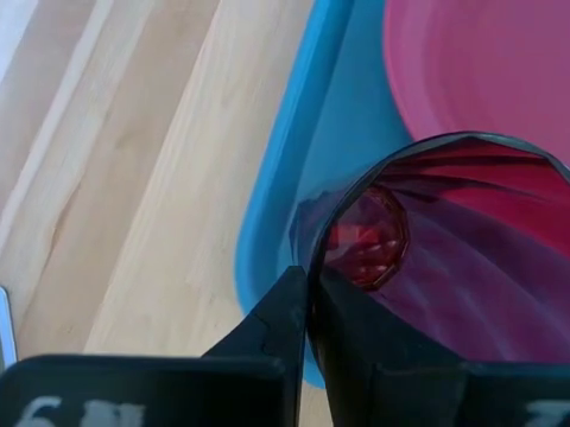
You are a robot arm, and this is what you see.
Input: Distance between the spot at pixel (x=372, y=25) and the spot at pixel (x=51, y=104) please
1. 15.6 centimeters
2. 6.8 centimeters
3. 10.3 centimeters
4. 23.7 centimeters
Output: 4. 23.7 centimeters
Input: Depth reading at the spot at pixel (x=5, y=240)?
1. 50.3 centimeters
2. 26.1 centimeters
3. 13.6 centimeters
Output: 2. 26.1 centimeters
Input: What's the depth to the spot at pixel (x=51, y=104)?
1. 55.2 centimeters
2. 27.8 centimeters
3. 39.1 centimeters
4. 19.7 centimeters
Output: 2. 27.8 centimeters
